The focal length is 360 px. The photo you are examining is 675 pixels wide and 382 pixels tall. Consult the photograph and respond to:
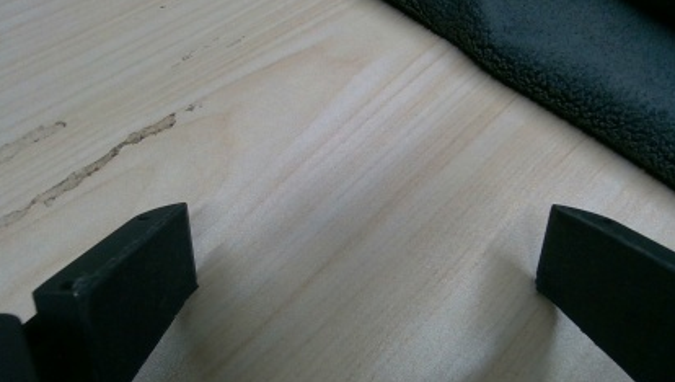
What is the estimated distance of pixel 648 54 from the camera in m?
0.126

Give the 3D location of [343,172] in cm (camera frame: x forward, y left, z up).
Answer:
(11.3, -0.2, 0.6)

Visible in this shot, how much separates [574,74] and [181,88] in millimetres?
138

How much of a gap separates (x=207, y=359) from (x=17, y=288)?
0.058 metres

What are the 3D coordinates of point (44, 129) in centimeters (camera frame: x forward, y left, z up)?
(11.9, 10.0, 2.1)

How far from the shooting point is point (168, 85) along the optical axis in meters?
0.128

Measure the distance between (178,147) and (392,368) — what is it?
0.305 ft

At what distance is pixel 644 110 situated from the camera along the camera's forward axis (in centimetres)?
11.4

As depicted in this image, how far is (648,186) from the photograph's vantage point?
112 mm

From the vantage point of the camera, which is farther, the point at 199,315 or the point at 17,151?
the point at 17,151

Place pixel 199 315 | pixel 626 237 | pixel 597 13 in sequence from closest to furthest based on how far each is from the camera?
pixel 626 237 → pixel 199 315 → pixel 597 13

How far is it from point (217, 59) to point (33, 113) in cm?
6.6

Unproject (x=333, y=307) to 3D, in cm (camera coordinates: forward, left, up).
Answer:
(9.4, 0.1, -3.1)

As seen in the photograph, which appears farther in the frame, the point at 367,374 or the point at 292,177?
the point at 292,177

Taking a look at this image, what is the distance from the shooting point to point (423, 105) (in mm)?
125

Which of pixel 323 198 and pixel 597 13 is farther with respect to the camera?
pixel 597 13

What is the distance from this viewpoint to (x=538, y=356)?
0.089 meters

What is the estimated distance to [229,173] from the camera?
0.112 m

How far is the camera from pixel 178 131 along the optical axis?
119mm

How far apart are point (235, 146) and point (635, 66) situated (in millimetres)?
140

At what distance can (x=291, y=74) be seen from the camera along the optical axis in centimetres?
13.1

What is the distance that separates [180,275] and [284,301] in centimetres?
2.9

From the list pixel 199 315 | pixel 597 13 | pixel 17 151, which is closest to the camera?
pixel 199 315
